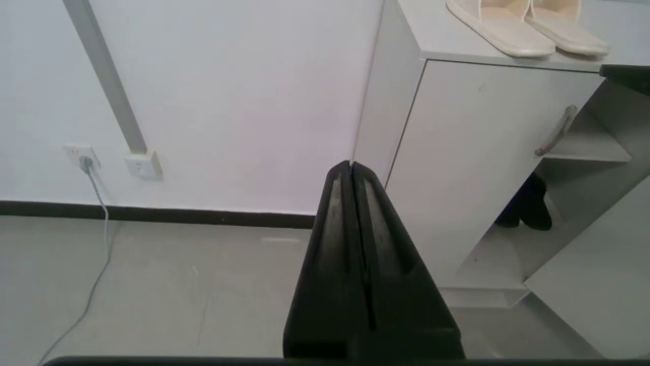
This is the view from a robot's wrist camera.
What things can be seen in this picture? Gripper, cabinet, shoes, wall, outlets, cable, floor
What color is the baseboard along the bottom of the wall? Black
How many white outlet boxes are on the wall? There are two outlet boxes on the wall.
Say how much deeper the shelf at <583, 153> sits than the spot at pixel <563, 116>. Roughly 0.161 m farther from the camera.
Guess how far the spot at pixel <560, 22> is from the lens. About 0.514 m.
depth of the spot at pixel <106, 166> I'd say 1.002 m.
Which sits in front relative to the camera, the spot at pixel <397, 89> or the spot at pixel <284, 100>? That's the spot at pixel <397, 89>.
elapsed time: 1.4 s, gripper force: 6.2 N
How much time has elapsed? 1.4 s
